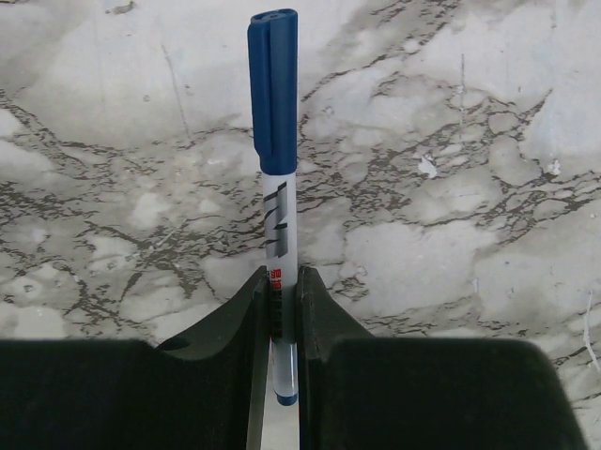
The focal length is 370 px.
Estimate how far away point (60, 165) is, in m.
0.137
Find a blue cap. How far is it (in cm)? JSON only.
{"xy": [272, 30], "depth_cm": 9.1}
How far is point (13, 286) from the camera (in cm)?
14.5
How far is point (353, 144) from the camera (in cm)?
14.5
